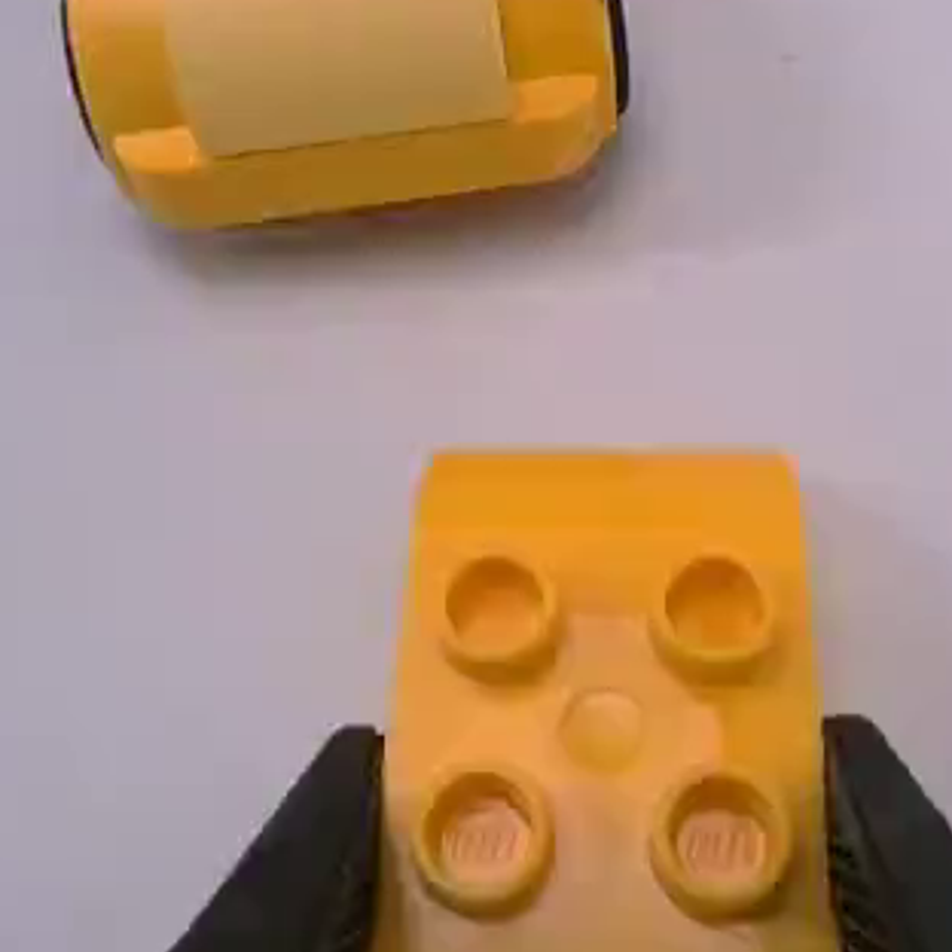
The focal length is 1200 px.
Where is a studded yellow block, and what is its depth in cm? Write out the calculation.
Pixel: (599, 861)
Opposite edges: (385, 765), (819, 765)
Span in the image = 819 - 385 = 434 px
Real span: about 3.0 cm
Distance = focal length * real span / span in the image = 1200 * 3.0 / 434 = 8.3 cm
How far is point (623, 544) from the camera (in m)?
0.093
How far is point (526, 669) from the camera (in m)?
0.087
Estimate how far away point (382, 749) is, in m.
0.088
